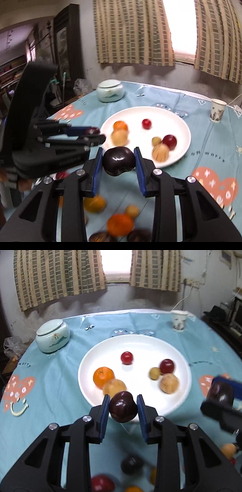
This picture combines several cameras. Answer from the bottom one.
the dark plum @ column 122, row 408 distance from viewpoint ... 0.104 m.
distance to pixel column 121, row 320 minus distance to the white plate @ column 141, row 342 ... 0.143 m.
closer one (pixel column 127, row 326, pixel column 206, row 377) ... Pixel column 206, row 377.
distant one of pixel column 186, row 351, pixel column 179, row 310 ... Pixel column 179, row 310.
